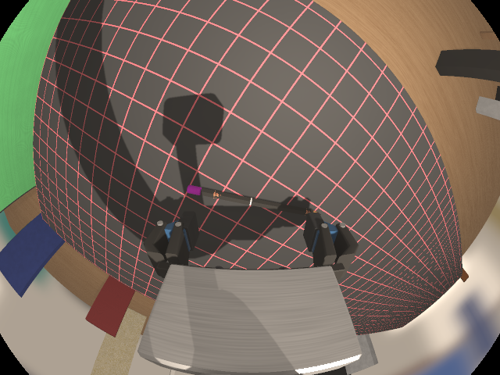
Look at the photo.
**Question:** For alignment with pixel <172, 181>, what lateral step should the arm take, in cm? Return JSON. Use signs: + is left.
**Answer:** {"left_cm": 8.0}

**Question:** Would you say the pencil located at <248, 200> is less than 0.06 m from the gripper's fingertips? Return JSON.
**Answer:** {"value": true}

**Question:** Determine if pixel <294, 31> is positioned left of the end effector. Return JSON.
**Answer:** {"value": false}

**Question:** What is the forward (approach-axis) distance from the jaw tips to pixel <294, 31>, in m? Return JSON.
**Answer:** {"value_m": 0.040}

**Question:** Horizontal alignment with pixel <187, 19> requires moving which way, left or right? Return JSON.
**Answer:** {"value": "left"}

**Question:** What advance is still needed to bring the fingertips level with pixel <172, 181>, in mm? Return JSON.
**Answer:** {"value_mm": 41}

